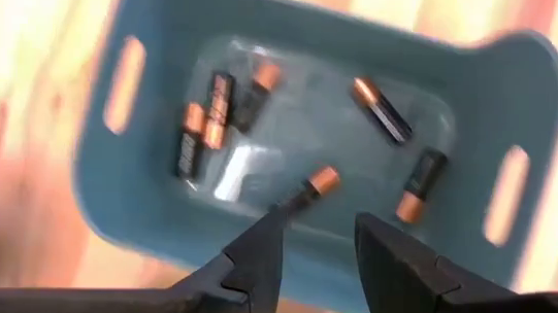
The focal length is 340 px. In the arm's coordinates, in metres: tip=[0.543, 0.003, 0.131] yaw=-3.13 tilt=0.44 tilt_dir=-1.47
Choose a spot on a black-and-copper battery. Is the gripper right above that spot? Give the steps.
Black-and-copper battery: at (371, 100)
Spot straight below the gripper: (313, 216)
Gap right in the image ≈ 0.037 m
Gap up in the image ≈ 0.074 m
Image right, in the arm's axes = (cos(yaw), sin(yaw)) = (cos(-3.13), sin(-3.13)) = (-1.000, -0.012)
Image up, in the arm's axes = (-sin(yaw), cos(yaw)) = (0.012, -1.000)
Move = gap right · image right + gap up · image up = 0.037 · (-1.000, -0.012) + 0.074 · (0.012, -1.000) = (-0.036, -0.074) m
New position = tip + move = (0.543, 0.003) + (-0.036, -0.074) = (0.507, -0.071) m
Length of the move = √((-0.036)² + (-0.074)²) = 0.082 m
Lined up (within 0.02 m)? 0.082 ≥ 0.02, so no
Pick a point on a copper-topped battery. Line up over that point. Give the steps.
Copper-topped battery: at (222, 79)
Spot straight below the gripper: (313, 216)
Gap right in the image ≈ -0.058 m
Gap up in the image ≈ 0.086 m
Image right, in the arm's axes = (cos(yaw), sin(yaw)) = (cos(-3.13), sin(-3.13)) = (-1.000, -0.012)
Image up, in the arm's axes = (-sin(yaw), cos(yaw)) = (0.012, -1.000)
Move = gap right · image right + gap up · image up = -0.058 · (-1.000, -0.012) + 0.086 · (0.012, -1.000) = (0.059, -0.085) m
New position = tip + move = (0.543, 0.003) + (0.059, -0.085) = (0.602, -0.082) m
Length of the move = √(0.059² + (-0.085)²) = 0.103 m
Already lined up (within 0.02 m)? 0.103 ≥ 0.02, so no
